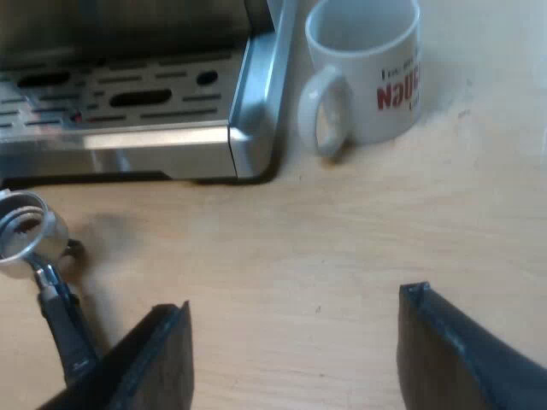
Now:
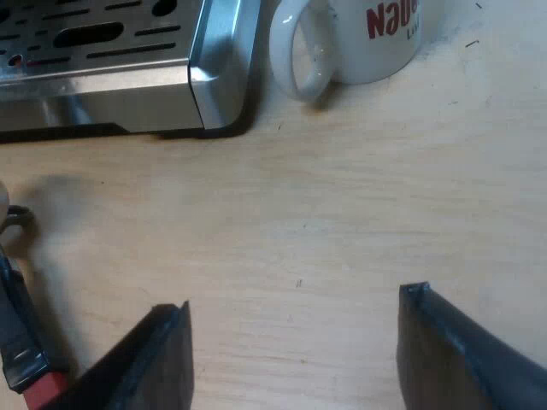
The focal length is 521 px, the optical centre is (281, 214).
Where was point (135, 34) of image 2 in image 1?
[182, 99]
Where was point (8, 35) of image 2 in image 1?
[69, 94]
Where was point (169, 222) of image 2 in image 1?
[205, 256]
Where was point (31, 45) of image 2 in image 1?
[89, 104]
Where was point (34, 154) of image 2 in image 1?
[85, 195]
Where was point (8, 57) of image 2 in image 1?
[69, 113]
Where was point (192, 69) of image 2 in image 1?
[231, 130]
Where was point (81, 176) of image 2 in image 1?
[127, 215]
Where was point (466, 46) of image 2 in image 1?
[459, 115]
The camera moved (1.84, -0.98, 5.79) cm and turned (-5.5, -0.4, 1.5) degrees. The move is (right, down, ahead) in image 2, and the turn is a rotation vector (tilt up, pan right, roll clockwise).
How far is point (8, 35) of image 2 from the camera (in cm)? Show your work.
Same point in image 1: (69, 94)
Lens distortion: small
With the camera's turn undone = (69, 94) rotated by (5.5, 0.4, -1.5) degrees = (64, 46)
Disparity in x = 64 - 8 = 56 px
Pixels from centre = 64 - 281 = -217 px
Depth = (focal length * move right - pixels from centre * move ahead) / disparity = (521 * 1.84 - (-217) * 5.79) / 56 = (958.64 - (-1256.43)) / 56 = 2215.07 / 56 = 39.6 cm
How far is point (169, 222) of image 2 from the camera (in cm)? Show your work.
Same point in image 1: (205, 256)
Lens distortion: small
With the camera's turn undone = (205, 256) rotated by (5.5, 0.4, -1.5) degrees = (209, 208)
Disparity in x = 209 - 169 = 40 px
Pixels from centre = 209 - 281 = -72 px
Depth = (focal length * move right - pixels from centre * move ahead) / disparity = (521 * 1.84 - (-72) * 5.79) / 40 = (958.64 - (-416.88)) / 40 = 1375.52 / 40 = 34.4 cm
